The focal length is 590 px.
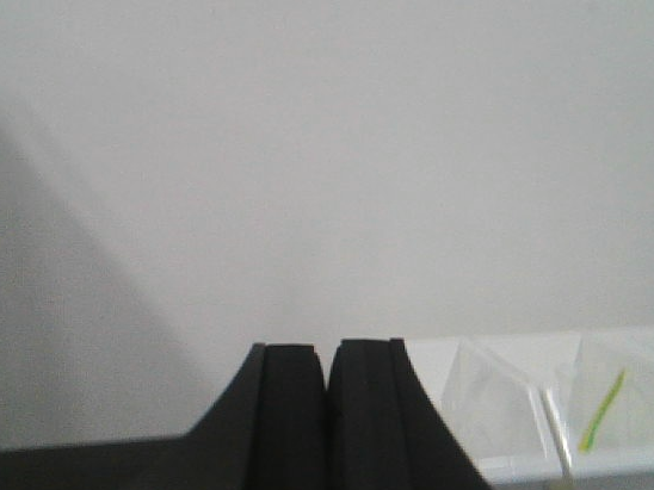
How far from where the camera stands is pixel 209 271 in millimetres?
772

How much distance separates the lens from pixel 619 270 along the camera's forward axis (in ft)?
2.79

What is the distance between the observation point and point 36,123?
730 mm

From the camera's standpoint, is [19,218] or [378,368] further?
[19,218]

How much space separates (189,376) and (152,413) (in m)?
0.07

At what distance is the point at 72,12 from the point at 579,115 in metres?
0.68

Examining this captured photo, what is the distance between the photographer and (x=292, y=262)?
2.578ft

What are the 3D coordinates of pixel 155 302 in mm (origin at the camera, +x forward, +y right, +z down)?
(766, -221, 74)

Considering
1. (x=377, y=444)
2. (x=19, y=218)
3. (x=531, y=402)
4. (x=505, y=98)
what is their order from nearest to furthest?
1. (x=377, y=444)
2. (x=531, y=402)
3. (x=19, y=218)
4. (x=505, y=98)

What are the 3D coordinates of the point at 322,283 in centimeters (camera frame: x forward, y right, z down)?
(79.3, -0.5, 5.2)

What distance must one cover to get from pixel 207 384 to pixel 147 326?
0.361 feet

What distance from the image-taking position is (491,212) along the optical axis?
32.13 inches

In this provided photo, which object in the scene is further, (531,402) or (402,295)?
(402,295)

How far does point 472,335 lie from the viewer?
828mm

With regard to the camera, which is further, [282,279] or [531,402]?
[282,279]

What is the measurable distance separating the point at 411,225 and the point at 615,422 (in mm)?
334

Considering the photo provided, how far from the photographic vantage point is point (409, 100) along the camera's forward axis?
78.7 centimetres

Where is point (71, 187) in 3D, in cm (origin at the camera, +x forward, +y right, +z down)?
(74.2, -32.1, -7.2)

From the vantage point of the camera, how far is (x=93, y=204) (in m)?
0.75

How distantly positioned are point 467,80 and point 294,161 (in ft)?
0.85

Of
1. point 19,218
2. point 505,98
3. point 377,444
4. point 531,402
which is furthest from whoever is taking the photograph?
point 505,98

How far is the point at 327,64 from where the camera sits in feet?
2.52

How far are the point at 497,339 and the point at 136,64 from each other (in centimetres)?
60.6
